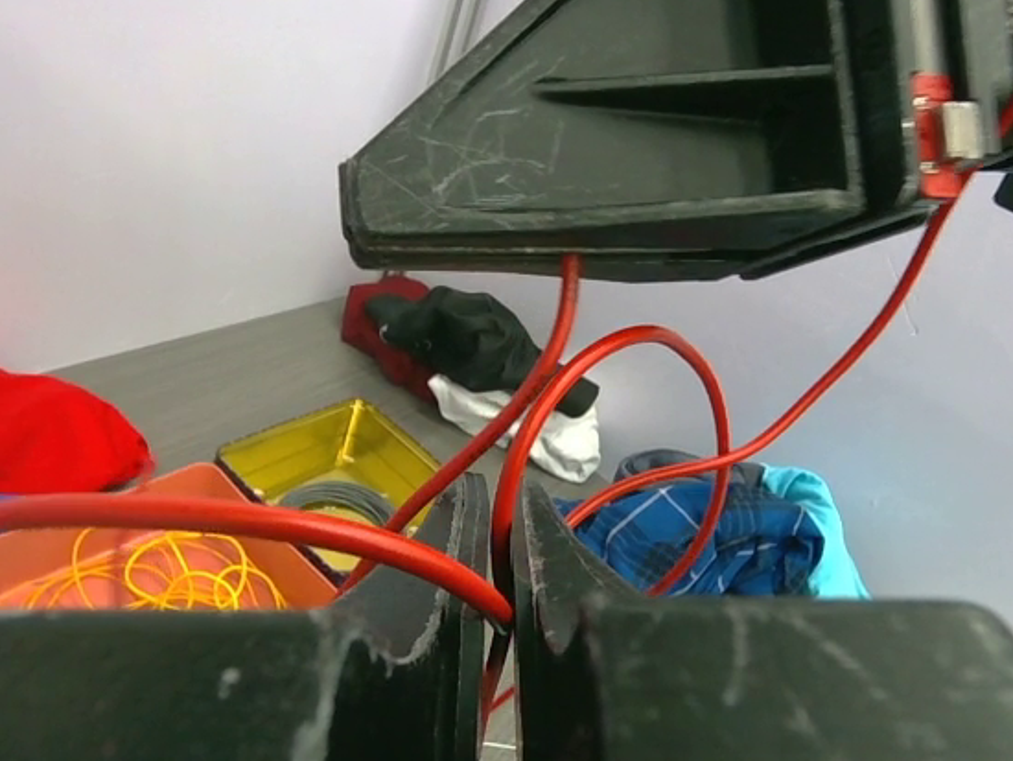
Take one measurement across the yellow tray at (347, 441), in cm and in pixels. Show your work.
Physical span ≈ 18.9 cm
Edges: (222, 447), (428, 453)
Span in the image = √((428 - 222)² + (453 - 447)²) = 206 px
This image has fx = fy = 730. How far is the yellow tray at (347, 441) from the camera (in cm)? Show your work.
Depth = focal length · physical span / span in the image = 730 · 18.9 / 206 = 67.0 cm
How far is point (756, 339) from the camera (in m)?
0.756
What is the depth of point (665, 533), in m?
0.635
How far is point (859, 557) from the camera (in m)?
0.762
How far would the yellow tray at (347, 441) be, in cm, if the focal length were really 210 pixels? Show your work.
Depth = focal length · physical span / span in the image = 210 · 18.9 / 206 = 19.3 cm
